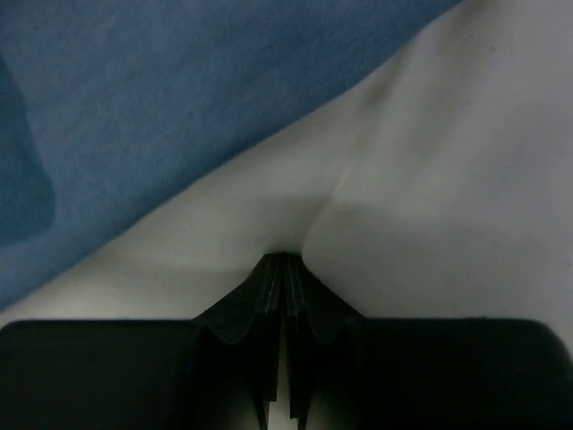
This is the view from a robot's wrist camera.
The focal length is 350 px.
> How far away does the spot at (430, 179) sit from the point where this was shot? (in millimetres) Roughly is fine.
125
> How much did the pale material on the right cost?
I can't tell its price from the photo.
> Estimate the distance from the camera to the spot at (135, 107). (in millimetres) Roughly is fine.
122
> Tell me the distance from the viewpoint to pixel (175, 291). (in millimetres) Roughly is fine.
141
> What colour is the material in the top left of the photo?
The material in the top left is blue.
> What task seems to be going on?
Possibly handling soft fabric items with a gripper.
